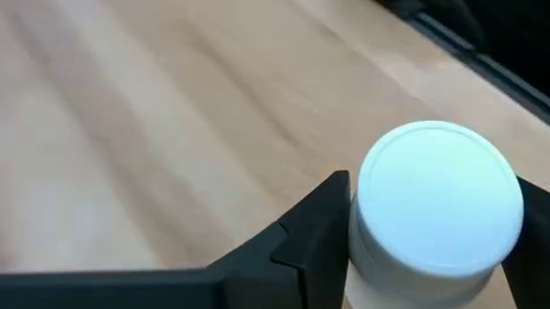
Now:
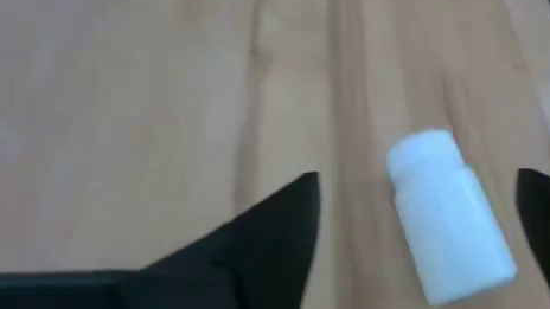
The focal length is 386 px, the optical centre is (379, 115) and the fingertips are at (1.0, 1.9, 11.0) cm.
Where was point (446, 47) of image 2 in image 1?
[178, 1]
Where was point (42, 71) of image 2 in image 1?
out of view
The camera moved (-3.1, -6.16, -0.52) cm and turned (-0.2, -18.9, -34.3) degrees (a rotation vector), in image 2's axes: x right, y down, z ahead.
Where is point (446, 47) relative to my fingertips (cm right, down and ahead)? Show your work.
Same point in image 1: (178, 1)
Lens distortion: small
With the camera's turn undone = (178, 1) rotated by (0.2, 18.9, 34.3) degrees = (402, -43)
Parallax in y = -43 - 47 = -90 px
Pixels from centre = -43 - 115 = -158 px
Depth = (focal length * move down - pixels from centre * move ahead) / parallax = (386 * (-6.16) - (-158) * (-0.52)) / (-90) = (-2377.76 - 82.16) / (-90) = -2459.92 / (-90) = 27.3 cm
Right of the camera = (x - centre x) * depth / focal length = (446 - 379) * 27.3 / 386 = 4.7 cm
Down from the camera = (y - centre y) * depth / focal length = (47 - 115) * 27.3 / 386 = -4.8 cm
Offset = (right, down, depth) - fingertips = (4.7, -4.8, 27.3) - (1.0, 1.9, 11.0) = (3.7, -6.7, 16.3) cm
Between the fingers? no
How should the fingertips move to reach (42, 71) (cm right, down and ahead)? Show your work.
Same point in image 1: out of view, so can't triangulate
Estimated depth ~ 19.7 cm
Right of the camera ~ -17.5 cm
Down from the camera ~ -2.3 cm
Offset = (right, down, depth) - fingertips = (-17.5, -2.3, 19.7) - (1.0, 1.9, 11.0) = (-18.5, -4.2, 8.7) cm
Between the fingers? no
